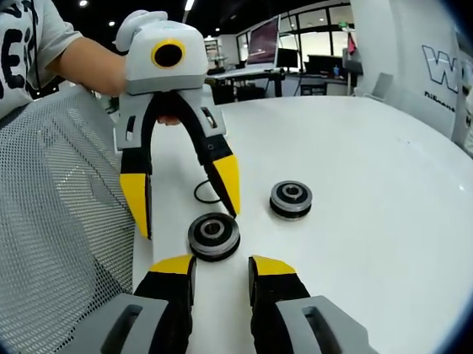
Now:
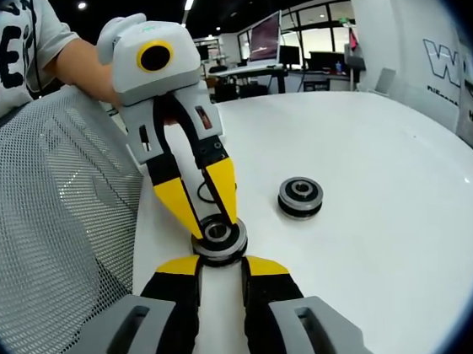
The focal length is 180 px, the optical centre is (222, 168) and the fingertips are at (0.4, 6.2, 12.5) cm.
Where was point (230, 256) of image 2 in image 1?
[223, 252]
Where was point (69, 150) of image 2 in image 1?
[69, 150]
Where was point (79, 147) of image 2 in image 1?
[75, 146]
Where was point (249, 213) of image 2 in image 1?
[245, 212]
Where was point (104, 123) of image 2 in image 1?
[103, 123]
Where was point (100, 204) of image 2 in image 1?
[97, 203]
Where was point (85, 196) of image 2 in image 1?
[83, 195]
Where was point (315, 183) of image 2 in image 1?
[305, 186]
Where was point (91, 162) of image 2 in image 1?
[87, 161]
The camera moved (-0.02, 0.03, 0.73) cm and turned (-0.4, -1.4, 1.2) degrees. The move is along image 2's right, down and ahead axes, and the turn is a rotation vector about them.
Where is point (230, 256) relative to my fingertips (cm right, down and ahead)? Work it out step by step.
Match in image 1: (223, 252)
Lens distortion: small
With the camera's turn undone = (223, 252) rotated by (0.4, 1.4, -1.2) degrees = (229, 250)
Parallax in y = 250 − 256 = -6 px, too small to triangulate
Depth ≈ 11.4 cm
Right of the camera ≈ 0.6 cm
Down from the camera ≈ 6.2 cm
From the fingertips = (right, down, depth) − fingertips = (0.6, 6.2, 11.4) − (0.4, 6.2, 12.5) = (0.2, 0.0, -1.1) cm
Would closing now pinch that exact spot? yes
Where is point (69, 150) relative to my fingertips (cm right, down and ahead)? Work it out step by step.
Match in image 1: (69, 150)
Lens distortion: too large to triangulate
Depth ≈ 15.0 cm
Right of the camera ≈ -17.5 cm
Down from the camera ≈ -2.0 cm
From the fingertips = (right, down, depth) − fingertips = (-17.5, -2.0, 15.0) − (0.4, 6.2, 12.5) = (-17.9, -8.2, 2.5) cm
Would closing now pinch that exact spot? no
